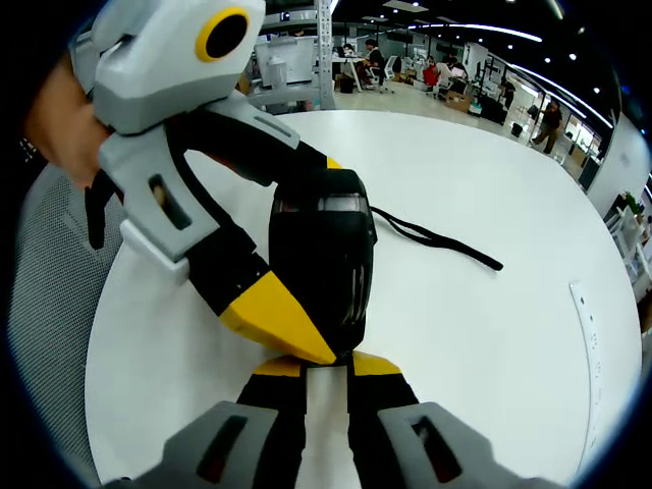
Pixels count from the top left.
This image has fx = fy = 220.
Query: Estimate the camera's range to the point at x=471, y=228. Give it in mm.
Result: The camera is 179mm from the point at x=471, y=228.
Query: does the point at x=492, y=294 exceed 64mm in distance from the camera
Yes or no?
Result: Yes
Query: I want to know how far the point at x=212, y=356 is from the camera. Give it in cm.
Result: 11.8cm, roughly.
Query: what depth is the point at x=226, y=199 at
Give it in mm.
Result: It's roughly 212mm from the lens.
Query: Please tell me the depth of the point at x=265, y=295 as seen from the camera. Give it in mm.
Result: 68mm.
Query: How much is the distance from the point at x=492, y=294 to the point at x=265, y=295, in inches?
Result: About 6.7in, straight-line.
